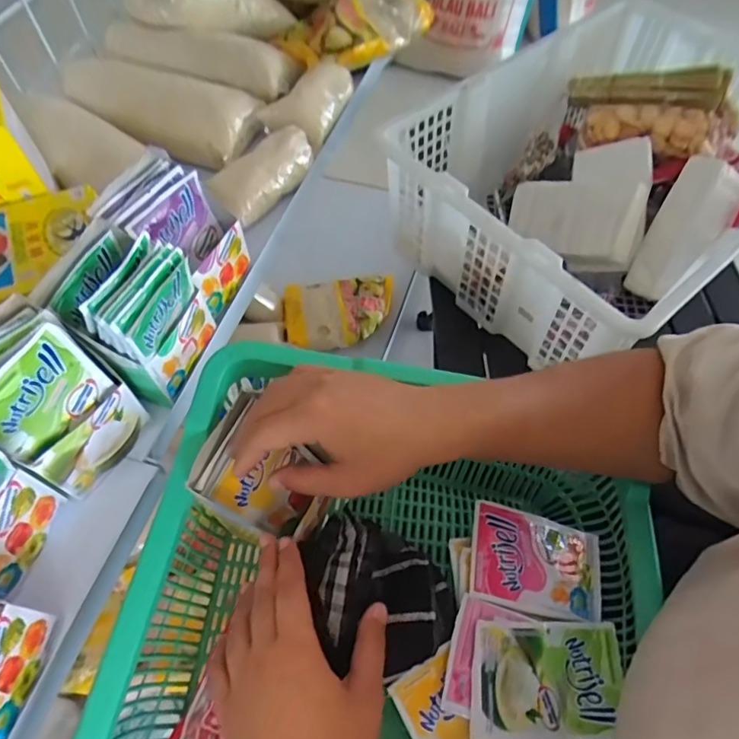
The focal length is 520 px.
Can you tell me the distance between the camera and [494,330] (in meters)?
0.629

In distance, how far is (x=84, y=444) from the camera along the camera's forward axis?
374 mm

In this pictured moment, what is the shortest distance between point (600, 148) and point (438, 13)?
1265 mm

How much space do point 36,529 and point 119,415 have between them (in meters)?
0.097

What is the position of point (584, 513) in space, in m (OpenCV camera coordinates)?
(0.190, 0.128, 0.452)

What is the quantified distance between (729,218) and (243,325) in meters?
0.729

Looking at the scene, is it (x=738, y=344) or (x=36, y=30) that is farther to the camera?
(x=36, y=30)

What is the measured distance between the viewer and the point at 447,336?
699mm

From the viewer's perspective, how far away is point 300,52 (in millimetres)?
684

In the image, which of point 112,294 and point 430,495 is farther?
point 430,495

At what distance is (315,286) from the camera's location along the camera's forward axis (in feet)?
3.318

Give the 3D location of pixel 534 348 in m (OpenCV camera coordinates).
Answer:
(0.186, -0.023, 0.589)

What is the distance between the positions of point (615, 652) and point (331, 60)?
68.0cm

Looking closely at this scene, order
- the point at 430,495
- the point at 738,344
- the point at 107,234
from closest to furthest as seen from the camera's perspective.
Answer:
the point at 738,344 < the point at 107,234 < the point at 430,495

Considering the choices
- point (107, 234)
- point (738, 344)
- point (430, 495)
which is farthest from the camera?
point (430, 495)

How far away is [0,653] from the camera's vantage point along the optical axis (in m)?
0.297

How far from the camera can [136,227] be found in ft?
1.382

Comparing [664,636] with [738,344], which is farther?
[738,344]

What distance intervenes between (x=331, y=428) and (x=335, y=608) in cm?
14.1

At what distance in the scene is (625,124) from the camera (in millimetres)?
664

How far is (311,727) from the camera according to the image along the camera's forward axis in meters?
0.253

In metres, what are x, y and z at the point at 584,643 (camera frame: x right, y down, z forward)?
(0.161, 0.205, 0.374)

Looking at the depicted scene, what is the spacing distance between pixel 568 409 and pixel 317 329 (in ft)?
2.187
